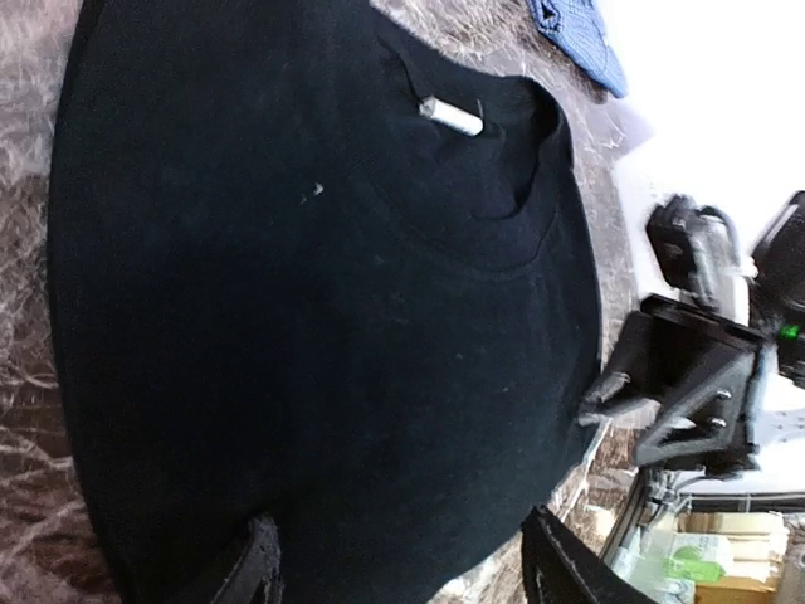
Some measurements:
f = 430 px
Is the black garment located at column 325, row 296 inside 10 centimetres of the manipulator's finger tips?
A: Yes B: No
Answer: A
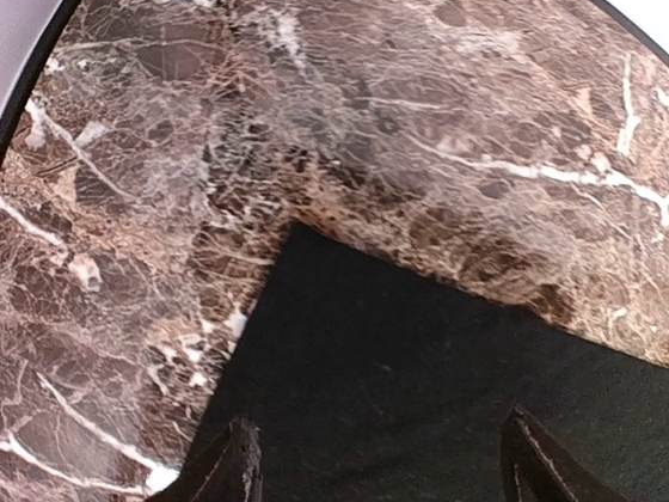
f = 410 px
Is the black cloth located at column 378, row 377 inside 5 centimetres of the manipulator's finger tips?
A: No B: Yes
Answer: A
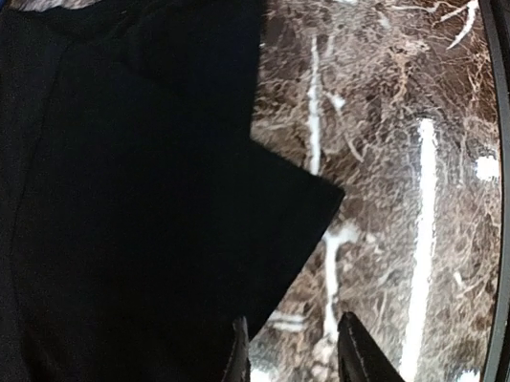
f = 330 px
Is the black cloth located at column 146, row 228 inside 25 centimetres of the manipulator's finger tips?
A: Yes B: No
Answer: A
